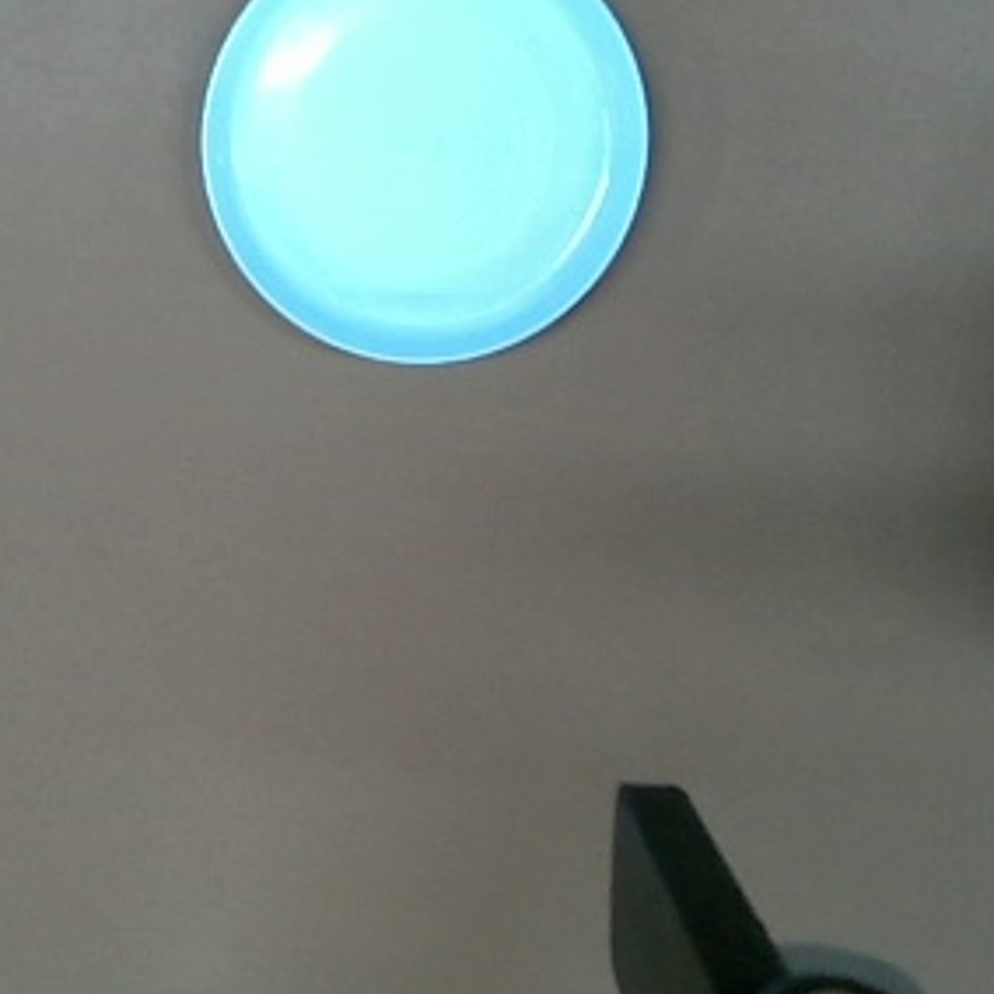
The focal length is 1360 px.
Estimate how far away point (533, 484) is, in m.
0.602
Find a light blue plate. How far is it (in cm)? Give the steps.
Position in the image: (421, 120)
Edge pixels: (204, 140), (645, 140)
Apparent size = 645 - 204 = 441 px
Real size ≈ 18.4 cm
Depth = focal length * real size / apparent size = 1360 * 18.4 / 441 = 56.7 cm
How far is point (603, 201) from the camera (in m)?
0.566
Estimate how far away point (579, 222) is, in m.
0.571
